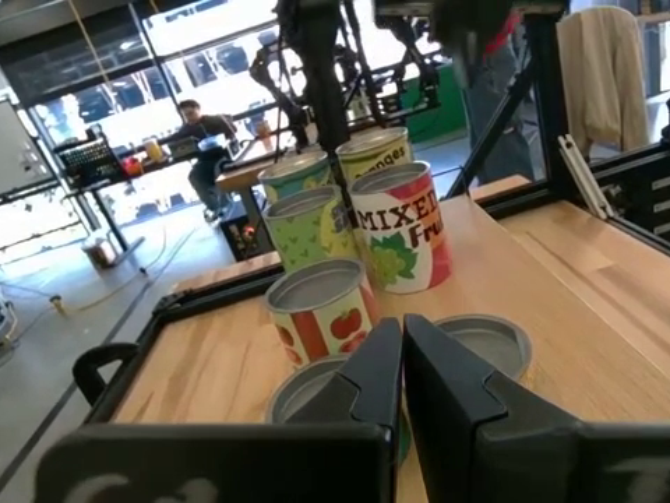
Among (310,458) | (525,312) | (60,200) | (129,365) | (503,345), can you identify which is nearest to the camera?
(310,458)

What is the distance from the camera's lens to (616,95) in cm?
210.0

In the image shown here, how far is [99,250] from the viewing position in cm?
404.5

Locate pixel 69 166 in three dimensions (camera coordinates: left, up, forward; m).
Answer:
(2.147, 0.682, 3.742)

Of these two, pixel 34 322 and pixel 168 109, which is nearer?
pixel 34 322

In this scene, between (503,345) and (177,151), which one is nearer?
(503,345)

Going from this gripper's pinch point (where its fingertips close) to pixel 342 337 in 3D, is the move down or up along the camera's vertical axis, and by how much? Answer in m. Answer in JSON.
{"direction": "down", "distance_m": 0.029}

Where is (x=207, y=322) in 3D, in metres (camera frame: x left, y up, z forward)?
(0.208, -0.116, 0.750)

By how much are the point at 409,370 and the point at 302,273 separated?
0.213 metres

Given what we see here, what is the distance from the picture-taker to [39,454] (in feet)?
6.402

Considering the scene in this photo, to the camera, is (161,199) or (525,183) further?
(161,199)

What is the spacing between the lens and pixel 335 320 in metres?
0.257

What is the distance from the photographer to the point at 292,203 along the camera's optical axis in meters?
0.372

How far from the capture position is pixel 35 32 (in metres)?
3.928

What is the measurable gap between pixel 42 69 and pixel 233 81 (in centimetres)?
163.0

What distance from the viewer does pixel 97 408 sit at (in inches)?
23.63

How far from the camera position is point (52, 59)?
4.014m

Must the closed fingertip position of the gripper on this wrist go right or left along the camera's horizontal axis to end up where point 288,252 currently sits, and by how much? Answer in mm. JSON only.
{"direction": "left", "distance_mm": 50}

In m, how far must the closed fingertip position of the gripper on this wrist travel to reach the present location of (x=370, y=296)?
0.168

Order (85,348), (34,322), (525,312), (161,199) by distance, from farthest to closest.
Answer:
1. (161,199)
2. (34,322)
3. (85,348)
4. (525,312)

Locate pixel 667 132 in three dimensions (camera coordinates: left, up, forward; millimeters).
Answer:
(-571, 205, 744)

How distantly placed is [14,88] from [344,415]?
5.066 m

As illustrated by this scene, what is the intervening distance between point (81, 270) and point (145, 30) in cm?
225.7

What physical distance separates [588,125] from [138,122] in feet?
12.054

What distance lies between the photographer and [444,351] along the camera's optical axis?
8.3 cm

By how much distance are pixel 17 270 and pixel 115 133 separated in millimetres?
1777

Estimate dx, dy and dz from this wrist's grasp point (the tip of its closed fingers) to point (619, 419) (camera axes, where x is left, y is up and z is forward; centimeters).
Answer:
(-11.0, -5.4, 8.2)
